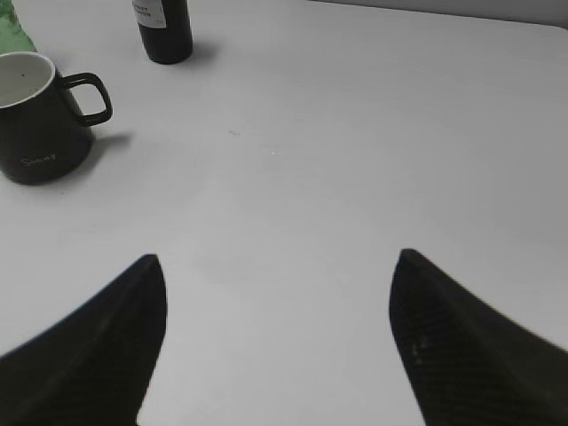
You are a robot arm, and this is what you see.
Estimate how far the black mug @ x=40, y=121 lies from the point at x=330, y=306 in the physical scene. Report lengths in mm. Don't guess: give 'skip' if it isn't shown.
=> 280 millimeters.
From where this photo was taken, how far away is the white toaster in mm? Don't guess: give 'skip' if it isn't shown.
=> skip
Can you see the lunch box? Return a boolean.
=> False
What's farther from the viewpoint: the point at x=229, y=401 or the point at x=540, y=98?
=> The point at x=540, y=98.
